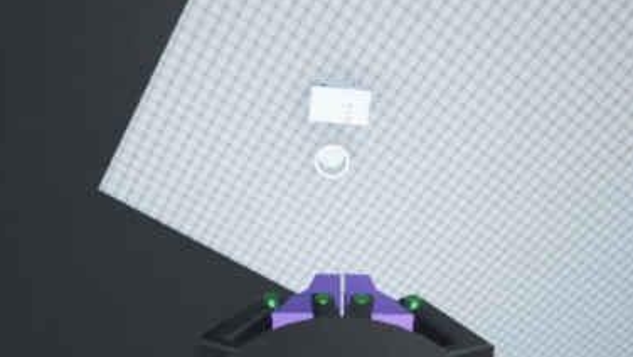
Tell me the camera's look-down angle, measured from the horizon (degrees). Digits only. 70
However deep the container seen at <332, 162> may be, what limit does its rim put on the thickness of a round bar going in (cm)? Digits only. 3.6
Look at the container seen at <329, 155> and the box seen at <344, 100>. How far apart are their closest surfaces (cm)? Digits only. 3.8
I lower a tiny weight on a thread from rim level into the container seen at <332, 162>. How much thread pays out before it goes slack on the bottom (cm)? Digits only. 3.0
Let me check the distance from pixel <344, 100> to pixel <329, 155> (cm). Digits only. 11.6
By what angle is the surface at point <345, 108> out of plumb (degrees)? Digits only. 90
